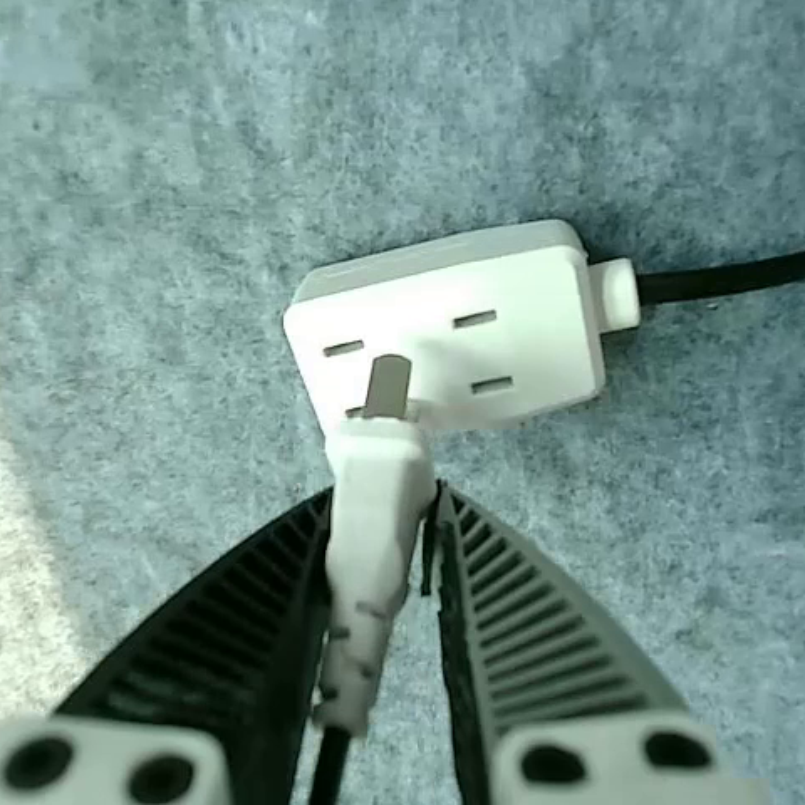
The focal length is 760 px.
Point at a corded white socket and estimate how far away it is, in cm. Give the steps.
Pixel: (500, 311)
Edge pixels: (300, 372), (636, 293)
Apparent size = sqrt((636 - 300)^2 + (372 - 293)^2) = 345 px
True size ≈ 5.8 cm
Distance = focal length * true size / apparent size = 760 * 5.8 / 345 = 12.8 cm
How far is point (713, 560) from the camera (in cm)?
16.2
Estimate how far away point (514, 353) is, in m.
0.124
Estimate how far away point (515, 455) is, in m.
0.158
